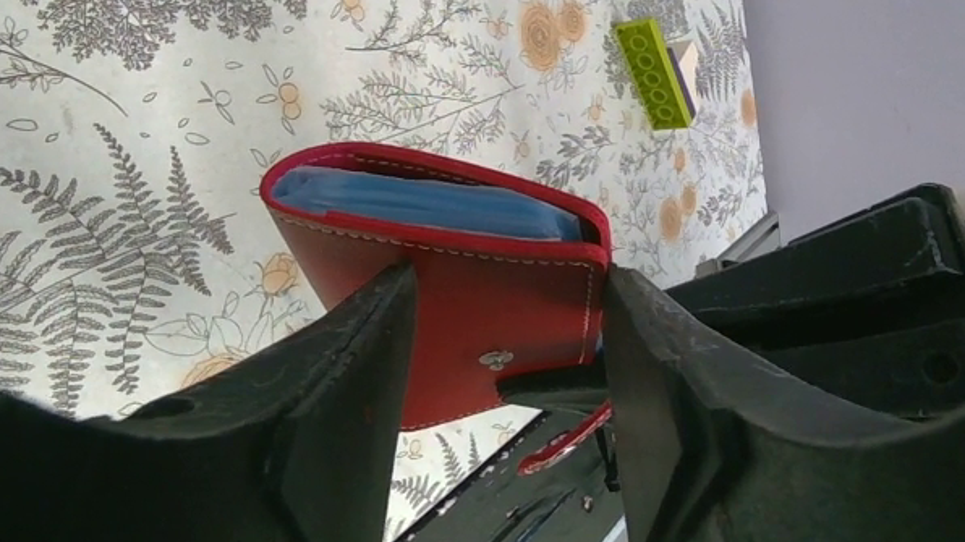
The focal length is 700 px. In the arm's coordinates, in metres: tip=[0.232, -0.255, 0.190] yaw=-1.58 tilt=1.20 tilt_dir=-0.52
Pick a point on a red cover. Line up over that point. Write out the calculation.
Red cover: pixel (510, 292)
Going straight down, the gripper lands at: (511, 282)
Error right in the image ~ 0.002 m
Error up in the image ~ -0.002 m
Image right, in the arm's axes = (cos(yaw), sin(yaw)) = (cos(-1.58), sin(-1.58)) = (-0.009, -1.000)
Image up, in the arm's axes = (-sin(yaw), cos(yaw)) = (1.000, -0.009)
Move = error right * image right + error up * image up = 0.002 * (-0.009, -1.000) + (-0.002) * (1.000, -0.009) = (-0.002, -0.002) m
Target = tip + move = (0.232, -0.255) + (-0.002, -0.002) = (0.230, -0.257) m
Length of the move = sqrt((-0.002)**2 + (-0.002)**2) = 0.003 m
Lined up already (within 0.02 m)? 0.003 < 0.02, so yes
